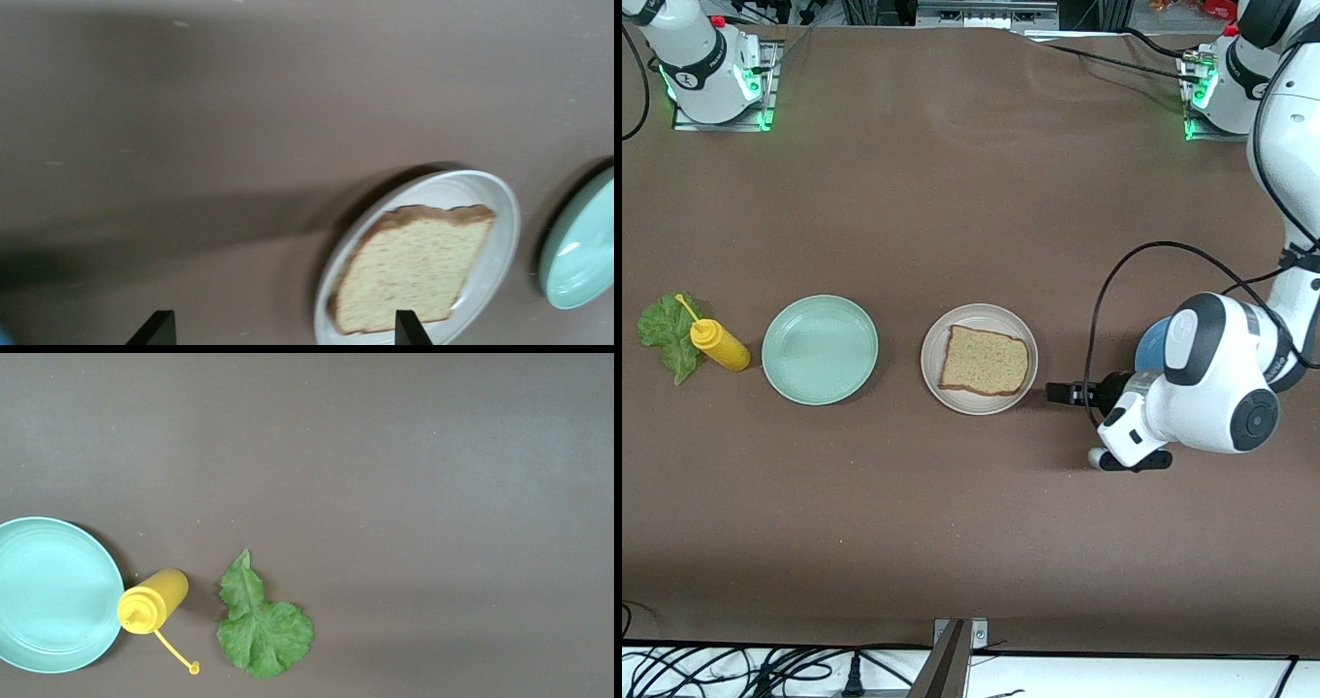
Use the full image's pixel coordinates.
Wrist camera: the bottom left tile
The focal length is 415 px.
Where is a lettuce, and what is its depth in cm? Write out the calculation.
Pixel: (263, 626)
Edges: (220, 584), (292, 664)
Span in the image = sqrt((292 - 220)^2 + (664 - 584)^2) = 108 px
True span: about 14.4 cm
Depth = focal length * true span / span in the image = 415 * 14.4 / 108 = 55.3 cm
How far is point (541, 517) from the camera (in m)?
0.535
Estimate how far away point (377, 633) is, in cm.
55.6
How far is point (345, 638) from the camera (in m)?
0.556
